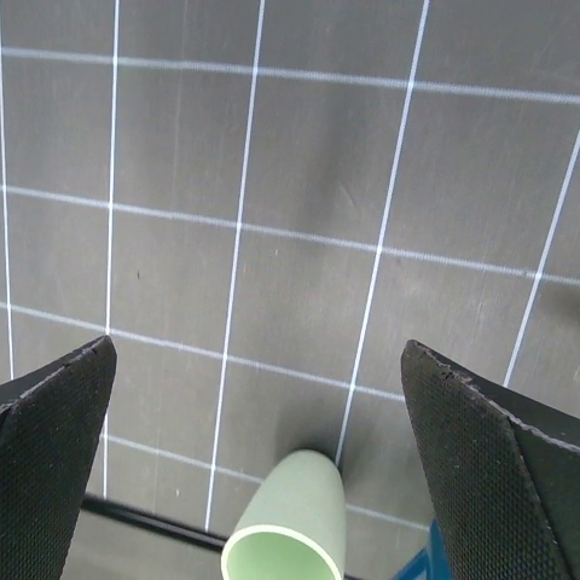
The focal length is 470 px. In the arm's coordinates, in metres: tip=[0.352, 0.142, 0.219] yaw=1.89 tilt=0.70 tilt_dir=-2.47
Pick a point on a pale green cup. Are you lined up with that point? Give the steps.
Pale green cup: at (291, 504)
Spot straight below the gripper: (339, 255)
Gap right in the picture ~ -0.014 m
Gap up in the picture ~ -0.155 m
Picture right, in the arm's axes = (cos(yaw), sin(yaw)) = (cos(1.89), sin(1.89)) = (-0.314, 0.949)
Picture up, in the arm's axes = (-sin(yaw), cos(yaw)) = (-0.949, -0.314)
Move = gap right * picture right + gap up * picture up = -0.014 * (-0.314, 0.949) + (-0.155) * (-0.949, -0.314) = (0.151, 0.035) m
New position = tip + move = (0.352, 0.142) + (0.151, 0.035) = (0.503, 0.177) m
Distance to move = sqrt(0.151**2 + 0.035**2) = 0.155 m
Lined up (within 0.02 m)? 0.155 >= 0.02, so no
